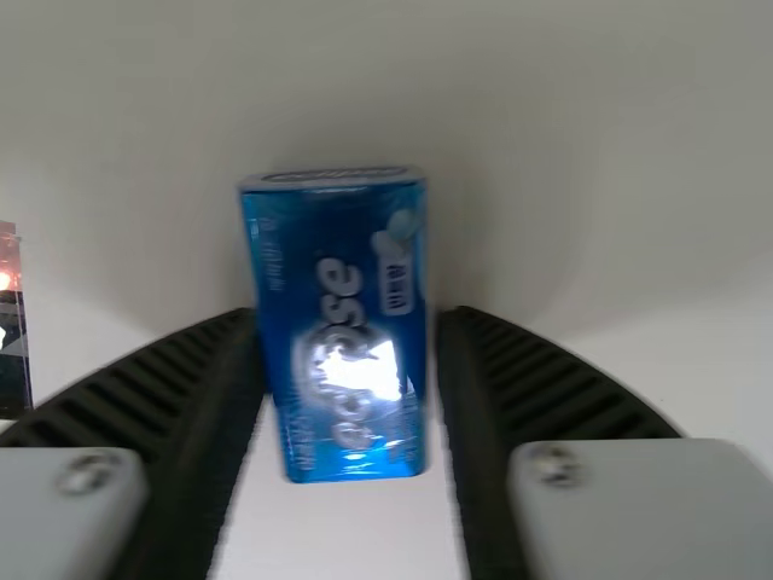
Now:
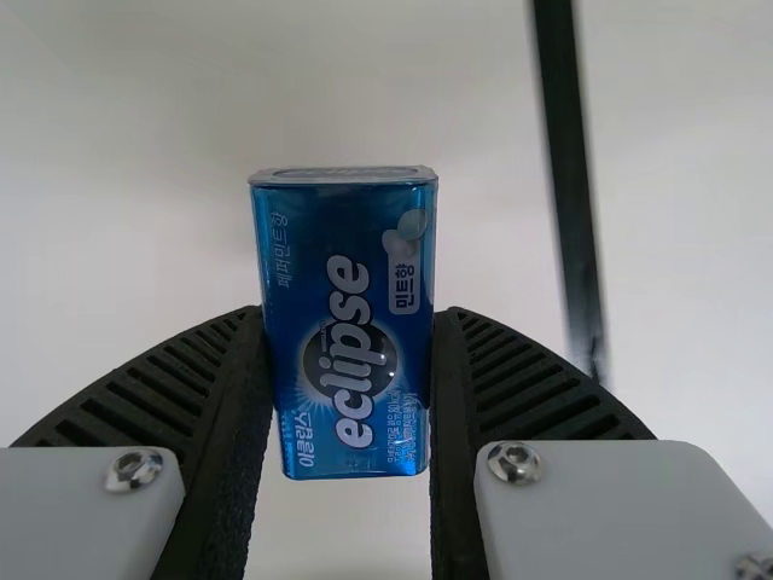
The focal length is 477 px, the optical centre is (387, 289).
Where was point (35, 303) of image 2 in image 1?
[638, 322]
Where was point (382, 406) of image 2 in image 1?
moved
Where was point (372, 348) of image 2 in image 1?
moved
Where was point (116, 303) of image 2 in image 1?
[733, 354]
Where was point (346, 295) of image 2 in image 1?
moved
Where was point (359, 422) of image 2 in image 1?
moved
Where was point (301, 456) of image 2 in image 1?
moved
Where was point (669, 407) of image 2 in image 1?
out of view
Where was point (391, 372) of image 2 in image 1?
moved
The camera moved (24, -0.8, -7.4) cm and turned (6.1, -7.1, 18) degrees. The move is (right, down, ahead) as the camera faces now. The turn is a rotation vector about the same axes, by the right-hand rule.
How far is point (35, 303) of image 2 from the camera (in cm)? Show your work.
Same point in image 1: (638, 322)
Lens distortion: small
Corrected for the turn = (638, 322) rotated by (-6.1, 7.1, -18) degrees = (726, 281)
Shift in x = 726 - 35 = 691 px
Pixels from centre = 726 - 387 = 339 px
Depth = (focal length × move right - pixels from centre × move ahead) / shift = (477 × 24 - 339 × (-7.4)) / 691 = (11448 - (-2508.6)) / 691 = 13956.6 / 691 = 20.2 cm
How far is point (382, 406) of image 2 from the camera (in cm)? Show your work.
Same point in image 1: it moved, so can't triangulate
Depth ≈ 11.0 cm
